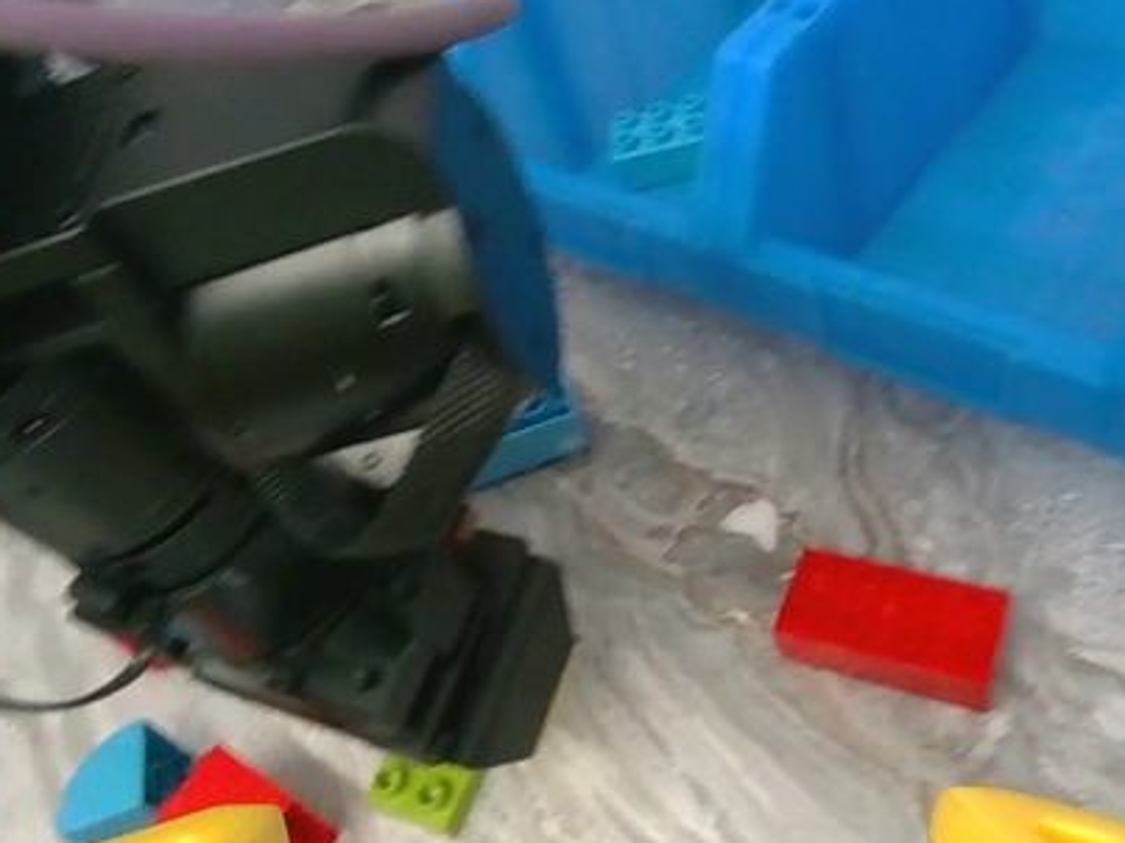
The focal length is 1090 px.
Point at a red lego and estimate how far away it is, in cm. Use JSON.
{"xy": [911, 629], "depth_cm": 31.7}
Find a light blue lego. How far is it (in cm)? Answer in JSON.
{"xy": [129, 774], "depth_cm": 34.5}
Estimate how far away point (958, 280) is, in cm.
41.8
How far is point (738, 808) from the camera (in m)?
0.318
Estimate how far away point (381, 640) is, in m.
0.256
